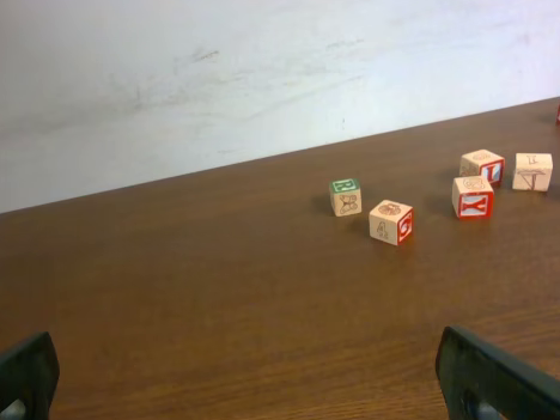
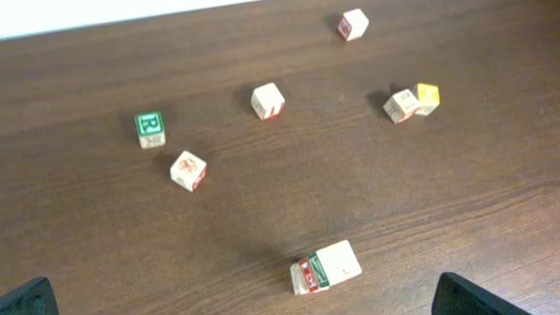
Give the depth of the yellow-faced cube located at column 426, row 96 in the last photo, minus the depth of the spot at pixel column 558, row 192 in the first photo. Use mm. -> 133mm
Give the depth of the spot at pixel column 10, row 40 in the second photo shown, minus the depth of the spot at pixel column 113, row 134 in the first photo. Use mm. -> -94mm
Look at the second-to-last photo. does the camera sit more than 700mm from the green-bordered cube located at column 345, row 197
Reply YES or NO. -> NO
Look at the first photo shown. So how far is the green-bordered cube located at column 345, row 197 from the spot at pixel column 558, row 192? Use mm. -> 213mm
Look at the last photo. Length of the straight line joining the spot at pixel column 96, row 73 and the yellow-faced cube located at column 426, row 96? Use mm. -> 448mm
